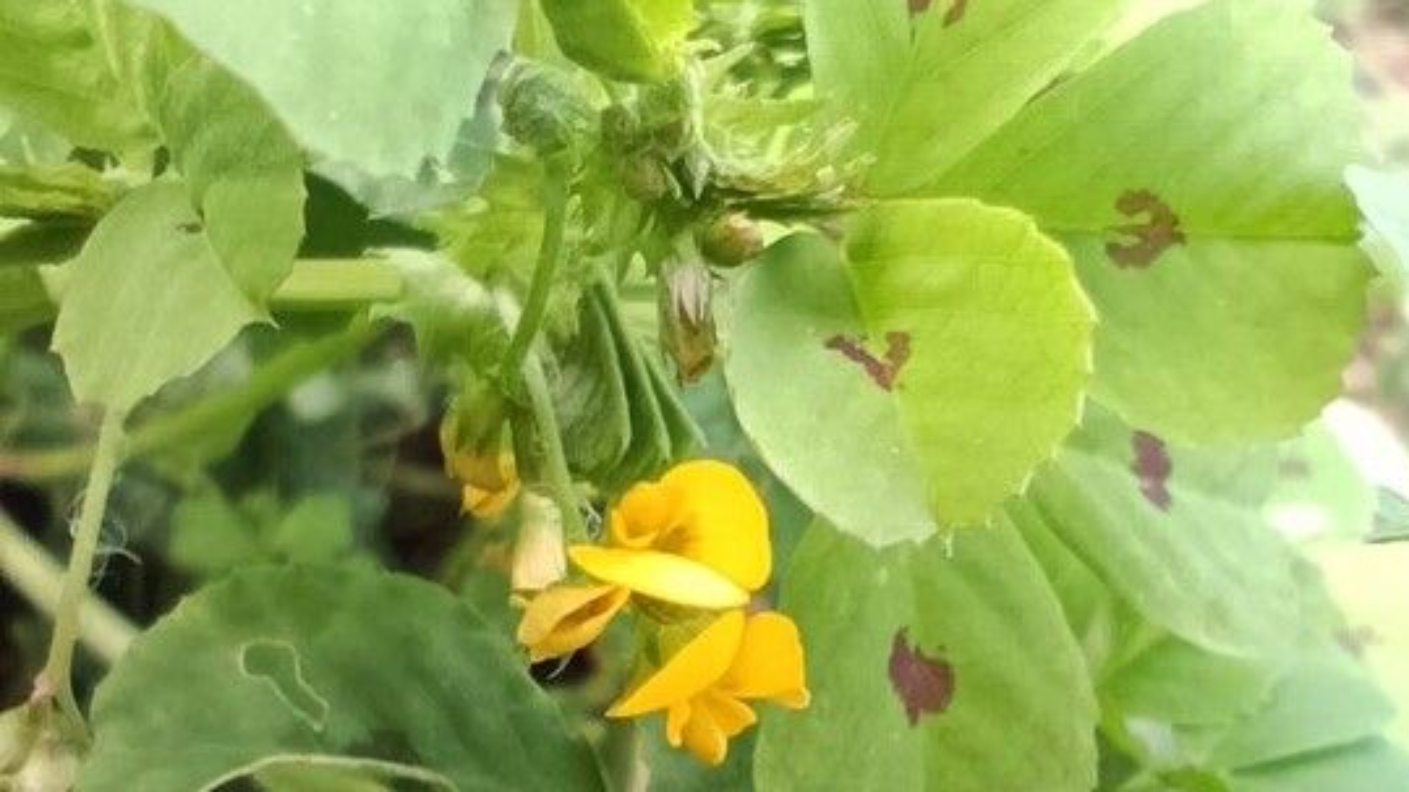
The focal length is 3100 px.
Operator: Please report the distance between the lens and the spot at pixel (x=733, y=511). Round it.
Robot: Somewhere near 10 cm.
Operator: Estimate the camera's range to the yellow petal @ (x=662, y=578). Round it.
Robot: I'd estimate 9 cm.
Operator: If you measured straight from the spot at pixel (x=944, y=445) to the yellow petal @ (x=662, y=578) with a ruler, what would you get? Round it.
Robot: Roughly 1 cm in a straight line.
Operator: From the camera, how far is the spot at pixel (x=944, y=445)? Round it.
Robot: 9 cm, roughly.
